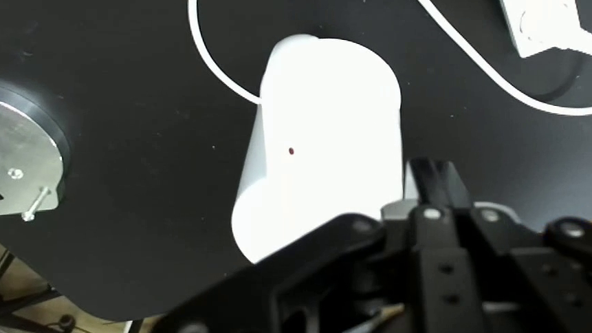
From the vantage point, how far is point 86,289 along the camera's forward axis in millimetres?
752

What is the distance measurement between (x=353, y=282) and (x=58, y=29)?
45.0cm

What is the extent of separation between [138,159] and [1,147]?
135 mm

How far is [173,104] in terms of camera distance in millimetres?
519

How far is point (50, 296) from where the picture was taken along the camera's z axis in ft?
6.358

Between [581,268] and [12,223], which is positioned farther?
[12,223]

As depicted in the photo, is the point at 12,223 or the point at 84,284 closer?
the point at 12,223

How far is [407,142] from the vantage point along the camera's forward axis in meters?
0.520

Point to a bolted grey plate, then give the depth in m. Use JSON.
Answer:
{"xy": [2, 143], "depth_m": 0.553}

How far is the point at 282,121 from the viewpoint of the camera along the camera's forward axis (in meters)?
0.315

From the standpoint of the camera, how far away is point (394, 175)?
0.369 metres

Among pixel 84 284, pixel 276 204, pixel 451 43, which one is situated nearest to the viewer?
pixel 276 204

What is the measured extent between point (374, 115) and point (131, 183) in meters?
0.335

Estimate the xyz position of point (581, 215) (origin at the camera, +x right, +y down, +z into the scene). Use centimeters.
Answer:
(33.3, 5.7, 56.5)

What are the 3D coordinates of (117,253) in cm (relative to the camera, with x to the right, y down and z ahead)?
(-23.1, 11.2, 69.0)

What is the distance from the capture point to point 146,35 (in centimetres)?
46.9

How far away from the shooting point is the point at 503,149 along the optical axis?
0.514m
